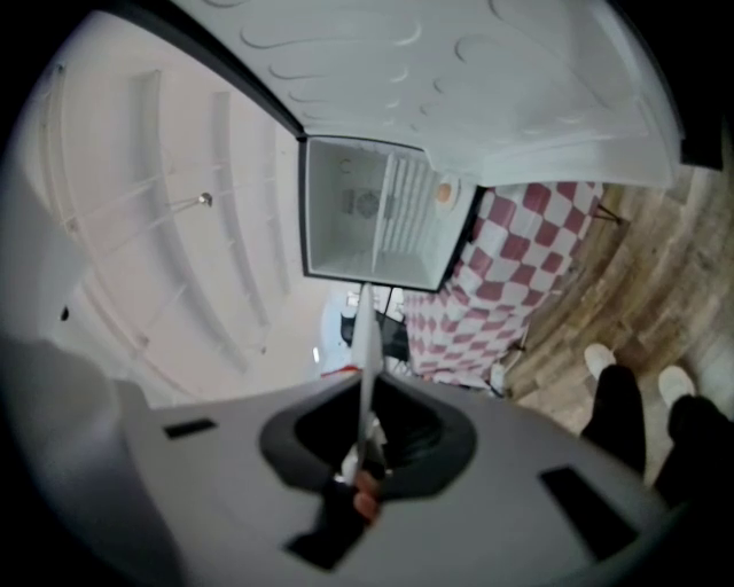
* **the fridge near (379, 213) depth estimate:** 0.571 meters
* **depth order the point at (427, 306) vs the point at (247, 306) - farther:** the point at (247, 306)
